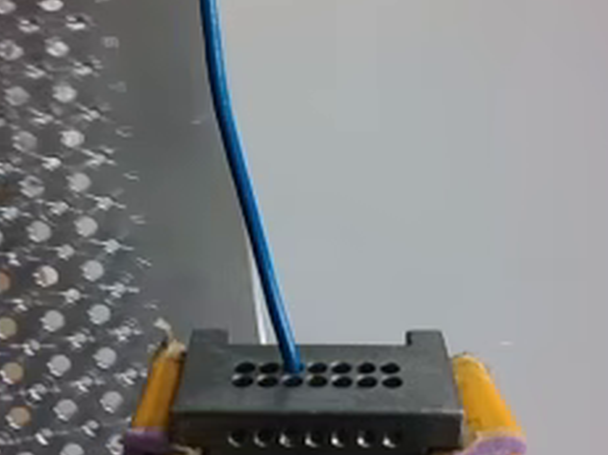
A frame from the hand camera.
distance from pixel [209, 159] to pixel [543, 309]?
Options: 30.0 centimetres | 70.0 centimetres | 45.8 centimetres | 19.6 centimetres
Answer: 19.6 centimetres
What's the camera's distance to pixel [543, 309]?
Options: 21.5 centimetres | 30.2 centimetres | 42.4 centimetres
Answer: 42.4 centimetres
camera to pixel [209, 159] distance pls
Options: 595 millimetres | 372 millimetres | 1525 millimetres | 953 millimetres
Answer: 372 millimetres
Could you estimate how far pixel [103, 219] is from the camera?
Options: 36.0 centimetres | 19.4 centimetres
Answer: 36.0 centimetres
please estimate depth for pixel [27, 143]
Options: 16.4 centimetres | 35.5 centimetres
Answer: 35.5 centimetres
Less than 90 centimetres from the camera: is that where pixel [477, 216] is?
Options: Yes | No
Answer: Yes
